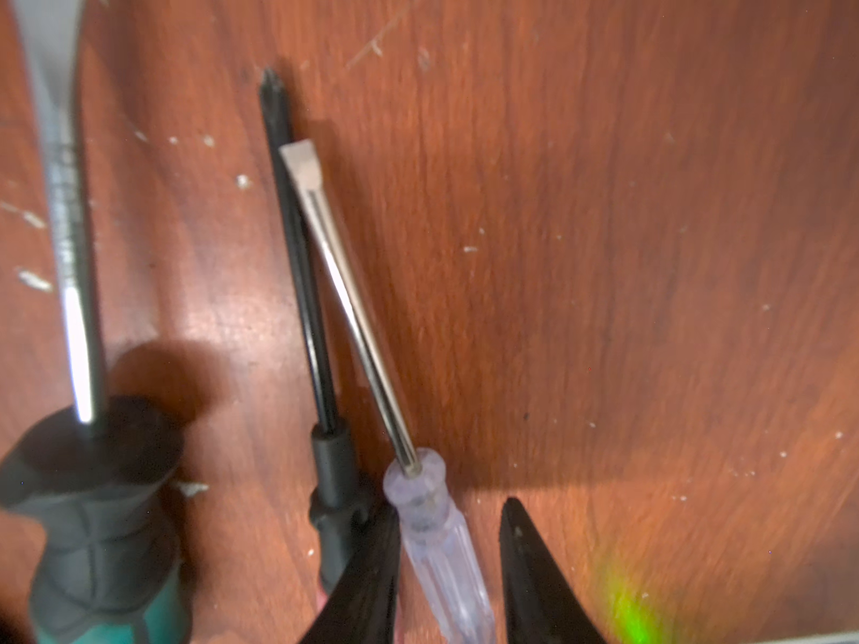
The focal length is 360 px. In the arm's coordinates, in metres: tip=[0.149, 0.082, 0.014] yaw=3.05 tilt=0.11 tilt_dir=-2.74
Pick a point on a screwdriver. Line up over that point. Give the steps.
Screwdriver: at (82, 475)
Spot straight below the gripper: (446, 515)
Gap right in the image ≈ -0.066 m
Gap up in the image ≈ 0.033 m
Image right, in the arm's axes = (cos(yaw), sin(yaw)) = (cos(3.05), sin(3.05)) = (-0.996, 0.091)
Image up, in the arm's axes = (-sin(yaw), cos(yaw)) = (-0.091, -0.996)
Move = gap right × image right + gap up × image up = -0.066 × (-0.996, 0.091) + 0.033 × (-0.091, -0.996) = (0.063, -0.039) m
New position = tip + move = (0.149, 0.082) + (0.063, -0.039) = (0.212, 0.043) m
Distance to move = √(0.063² + (-0.039)²) = 0.074 m
Lined up before the move (within 0.02 m)? 0.074 ≥ 0.02, so no
